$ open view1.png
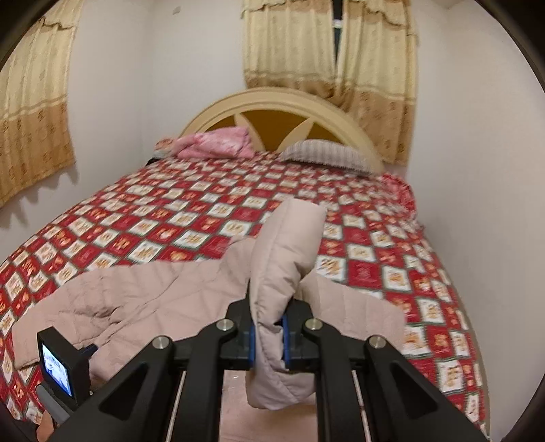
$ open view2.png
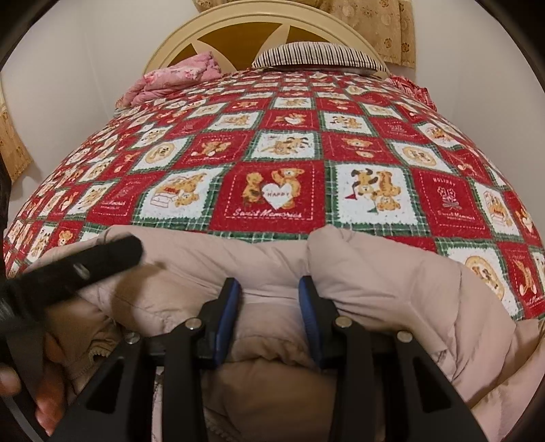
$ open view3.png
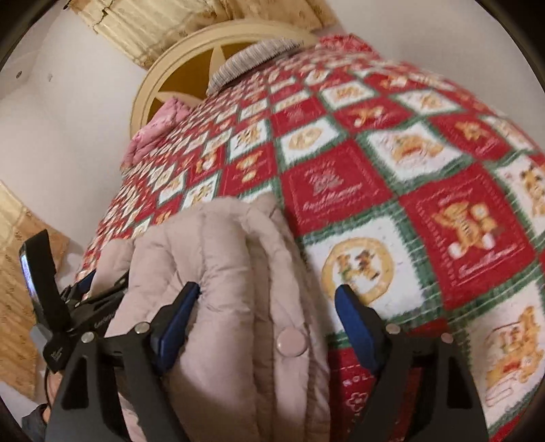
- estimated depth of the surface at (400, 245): 0.106 m.
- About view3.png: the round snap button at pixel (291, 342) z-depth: 0.085 m.
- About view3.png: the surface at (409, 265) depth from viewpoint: 0.097 m.
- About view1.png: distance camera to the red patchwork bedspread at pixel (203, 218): 0.610 m.
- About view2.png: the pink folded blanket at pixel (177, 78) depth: 0.721 m.
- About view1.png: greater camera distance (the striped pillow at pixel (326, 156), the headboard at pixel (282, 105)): The headboard.
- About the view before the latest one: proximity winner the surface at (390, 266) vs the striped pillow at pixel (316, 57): The surface at (390, 266).
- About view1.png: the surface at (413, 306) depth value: 0.359 m.
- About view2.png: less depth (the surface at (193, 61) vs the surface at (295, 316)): The surface at (295, 316).
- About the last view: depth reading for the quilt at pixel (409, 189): 0.122 m.
